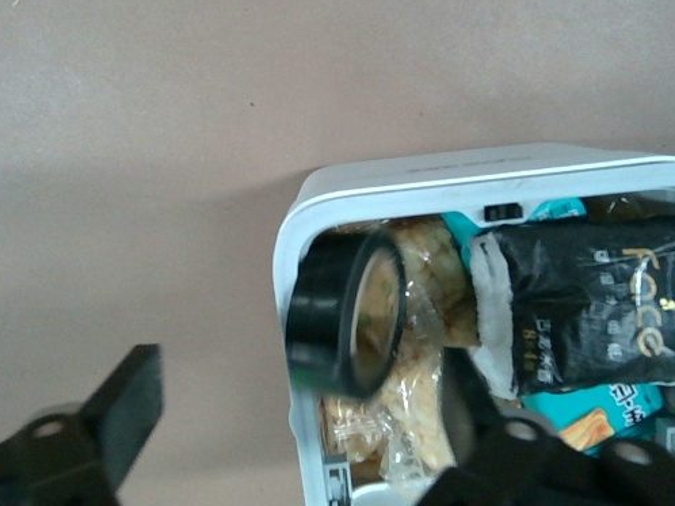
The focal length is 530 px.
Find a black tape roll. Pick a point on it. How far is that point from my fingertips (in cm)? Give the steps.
Where the fingertips would meet: at (300, 385), depth ≈ 16.4 cm
Black tape roll: at (346, 315), depth ≈ 15.3 cm
Ahead = object depth - fingertip depth = 15.3 - 16.4 = -1.1 cm
Right of the fingertips ≈ 1.4 cm
Down from the fingertips ≈ -2.5 cm
Total distance = sqrt(ahead^2 + right^2 + down^2) = sqrt((-1.1)^2 + 1.4^2 + (-2.5)^2) = 3.1 cm
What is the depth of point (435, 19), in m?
0.268
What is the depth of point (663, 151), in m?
0.279
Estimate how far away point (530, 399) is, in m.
0.189
